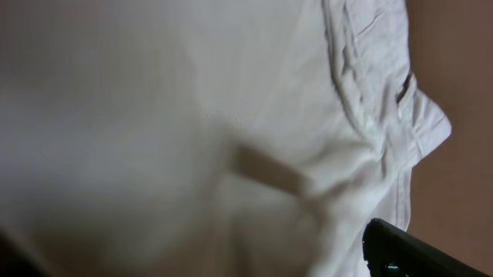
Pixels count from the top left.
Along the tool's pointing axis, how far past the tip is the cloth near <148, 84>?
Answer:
around 3.3 centimeters
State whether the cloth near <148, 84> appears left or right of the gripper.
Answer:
left
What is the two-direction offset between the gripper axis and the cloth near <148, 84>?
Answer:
left by 4.0 centimeters, up by 4.7 centimeters
